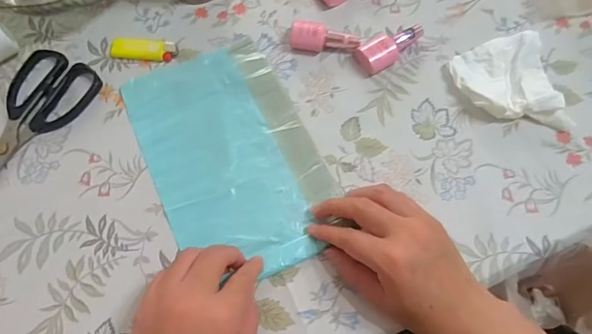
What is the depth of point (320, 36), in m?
0.407
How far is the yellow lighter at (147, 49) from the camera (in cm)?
42.1
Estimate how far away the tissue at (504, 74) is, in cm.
39.9
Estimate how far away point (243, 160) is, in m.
0.374
